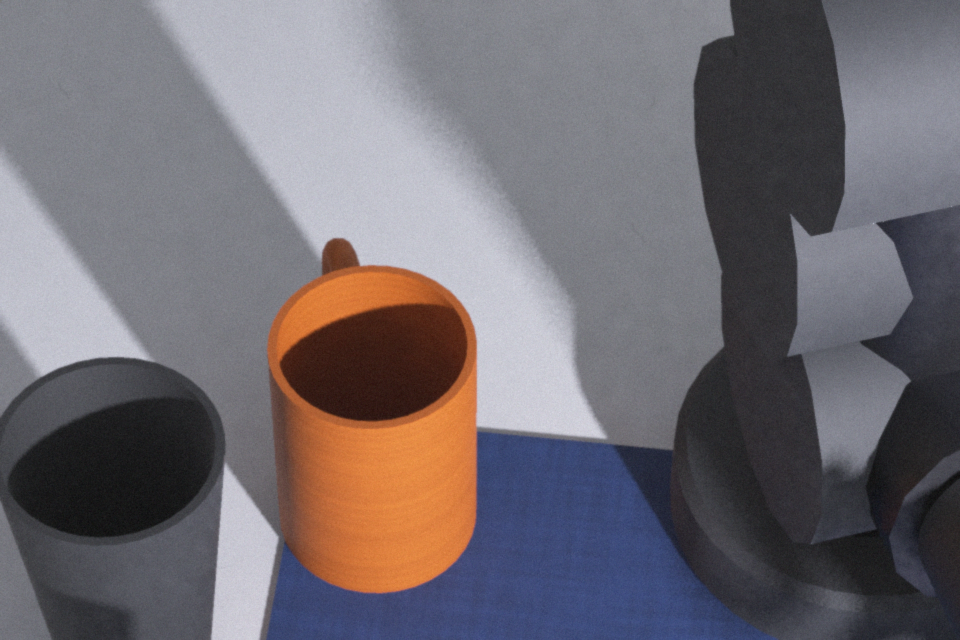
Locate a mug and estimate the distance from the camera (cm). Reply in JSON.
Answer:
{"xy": [377, 473], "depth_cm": 105.2}

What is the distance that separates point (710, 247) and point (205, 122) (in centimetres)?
19.5

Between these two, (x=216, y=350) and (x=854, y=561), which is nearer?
(x=854, y=561)

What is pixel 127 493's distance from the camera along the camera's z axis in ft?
3.523

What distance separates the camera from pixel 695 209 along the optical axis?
1.213m

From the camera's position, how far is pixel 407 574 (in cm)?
109.9

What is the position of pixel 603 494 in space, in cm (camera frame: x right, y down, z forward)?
(4.2, 5.9, 113.0)

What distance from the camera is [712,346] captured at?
46.17 inches

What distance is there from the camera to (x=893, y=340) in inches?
38.51

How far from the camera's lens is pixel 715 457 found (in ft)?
3.597

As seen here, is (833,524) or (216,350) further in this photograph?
(216,350)

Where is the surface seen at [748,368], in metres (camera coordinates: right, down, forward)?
(0.085, 0.015, 1.050)

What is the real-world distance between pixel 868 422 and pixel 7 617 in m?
0.302

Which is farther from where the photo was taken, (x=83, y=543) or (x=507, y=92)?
(x=507, y=92)

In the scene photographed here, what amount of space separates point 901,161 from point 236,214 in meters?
0.388

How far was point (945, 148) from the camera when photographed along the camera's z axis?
2.885 feet

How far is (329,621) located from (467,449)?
3.02 inches

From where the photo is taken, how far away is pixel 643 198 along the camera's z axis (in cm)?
121.6
